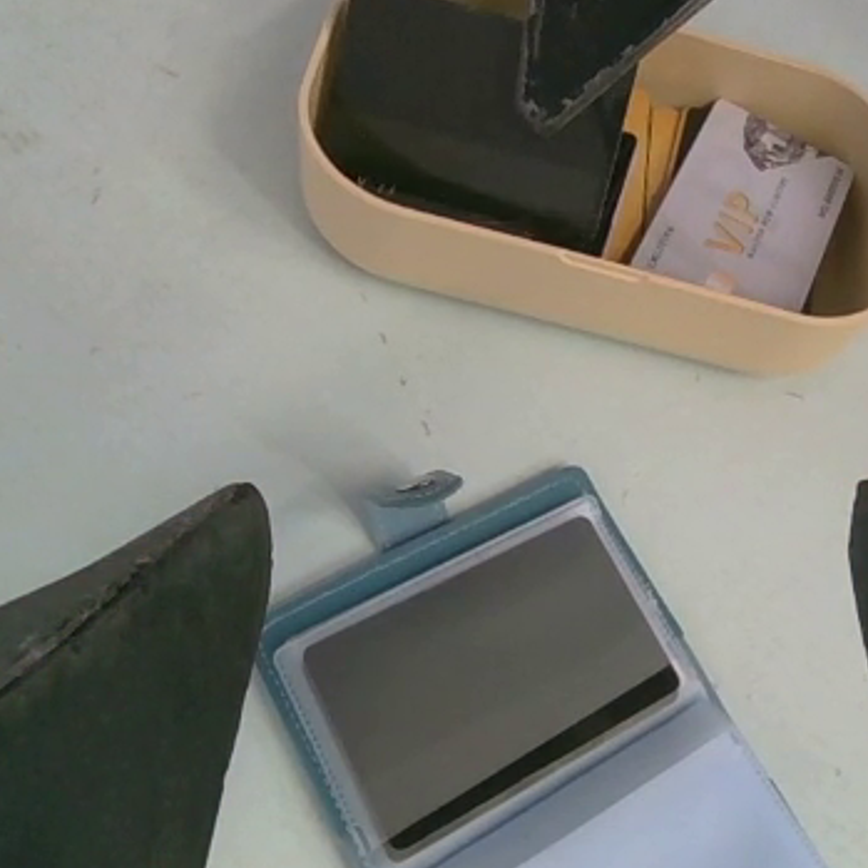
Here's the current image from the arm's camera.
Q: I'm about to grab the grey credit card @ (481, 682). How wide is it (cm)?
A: I'd say 5.4 centimeters.
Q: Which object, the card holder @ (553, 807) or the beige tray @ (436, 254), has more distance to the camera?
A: The beige tray, it's more distant.
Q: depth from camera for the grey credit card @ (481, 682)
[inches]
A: Maybe 10.8 inches.
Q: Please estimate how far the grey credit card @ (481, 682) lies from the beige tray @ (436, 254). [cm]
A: I get 12.0 centimeters.
